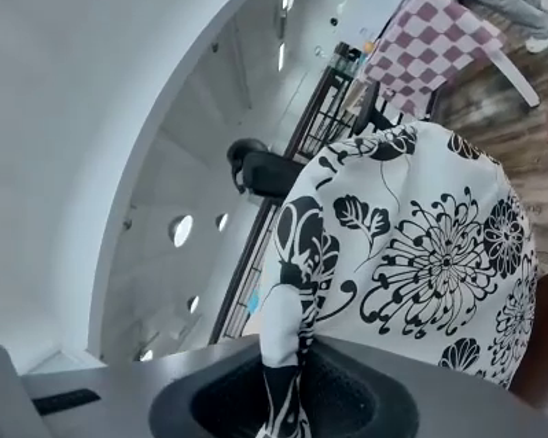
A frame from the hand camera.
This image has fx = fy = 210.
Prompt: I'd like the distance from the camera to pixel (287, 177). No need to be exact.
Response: ~73 centimeters

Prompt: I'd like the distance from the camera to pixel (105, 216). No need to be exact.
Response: ~154 centimeters

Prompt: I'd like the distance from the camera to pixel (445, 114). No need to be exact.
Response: ~125 centimeters

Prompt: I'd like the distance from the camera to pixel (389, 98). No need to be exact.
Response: ~106 centimeters

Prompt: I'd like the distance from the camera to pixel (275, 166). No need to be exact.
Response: ~68 centimeters

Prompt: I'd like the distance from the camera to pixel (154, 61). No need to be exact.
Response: ~156 centimeters

